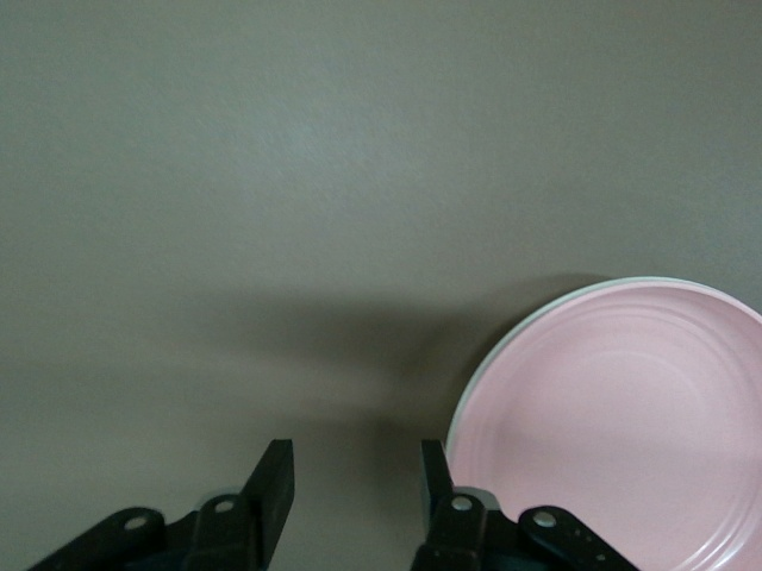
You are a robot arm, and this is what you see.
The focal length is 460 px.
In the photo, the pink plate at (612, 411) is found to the right of the gripper.
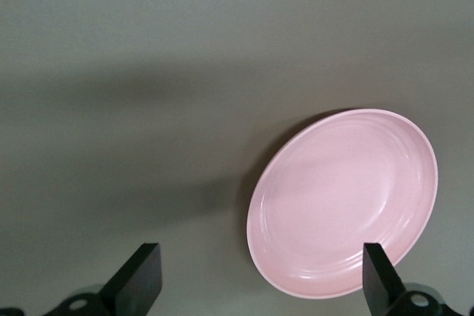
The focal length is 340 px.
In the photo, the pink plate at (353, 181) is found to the right of the gripper.
